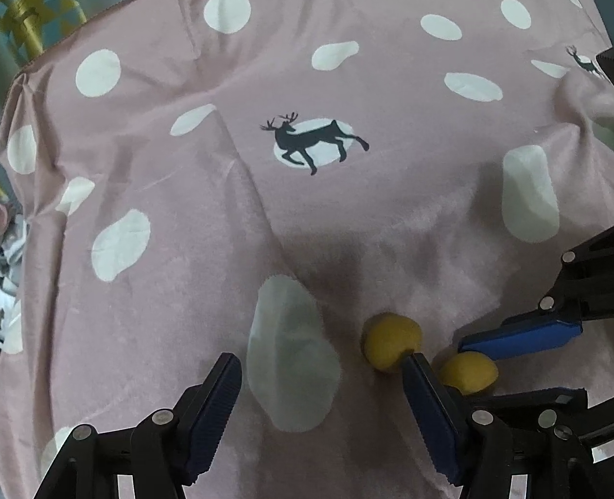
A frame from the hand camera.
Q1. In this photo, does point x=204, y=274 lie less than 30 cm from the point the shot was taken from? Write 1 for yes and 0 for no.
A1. 1

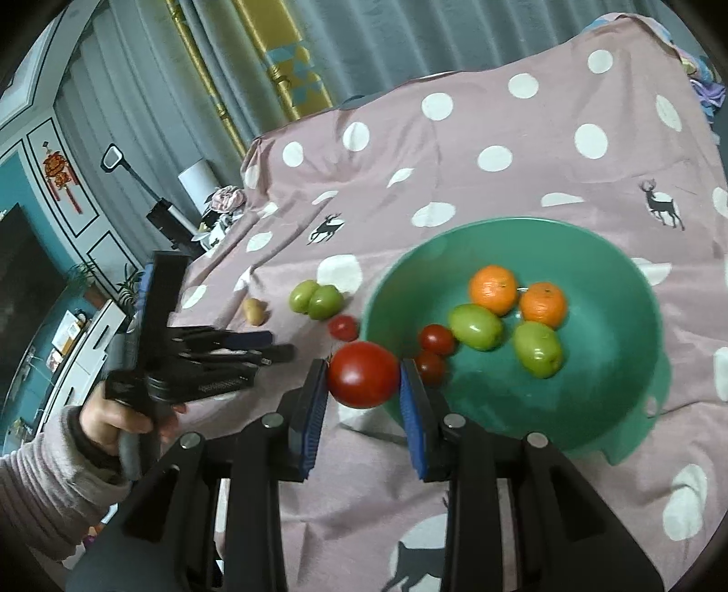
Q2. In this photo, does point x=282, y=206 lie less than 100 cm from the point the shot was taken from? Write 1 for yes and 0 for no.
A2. 1

